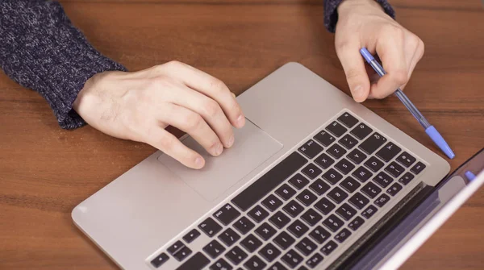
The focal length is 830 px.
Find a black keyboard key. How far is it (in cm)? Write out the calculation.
Pixel: (269, 181)
Edge pixels: (236, 205), (302, 155)
Size in the image = sqrt((302 - 236)**2 + (205 - 155)**2) = 83 px
Actual size ~ 8.1 cm
Distance = focal length * actual size / size in the image = 830 * 8.1 / 83 = 81.0 cm
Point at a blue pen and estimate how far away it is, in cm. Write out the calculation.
Pixel: (411, 107)
Edge pixels: (361, 48), (453, 157)
Size in the image = sqrt((453 - 361)**2 + (157 - 48)**2) = 143 px
Actual size ~ 14.9 cm
Distance = focal length * actual size / size in the image = 830 * 14.9 / 143 = 86.5 cm
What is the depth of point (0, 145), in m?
0.853
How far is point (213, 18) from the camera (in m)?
0.989
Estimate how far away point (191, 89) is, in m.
0.828
